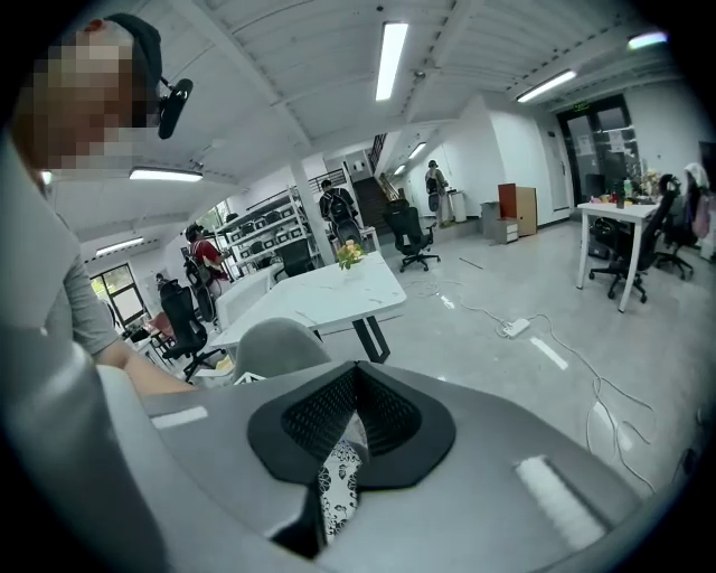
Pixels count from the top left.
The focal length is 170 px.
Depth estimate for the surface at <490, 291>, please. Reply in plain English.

Its depth is about 145.5 cm.

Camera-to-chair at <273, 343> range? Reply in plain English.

I'd estimate 41.8 cm.

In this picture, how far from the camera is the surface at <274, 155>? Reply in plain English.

287.0 cm from the camera.

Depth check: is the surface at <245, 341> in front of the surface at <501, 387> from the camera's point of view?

Yes.

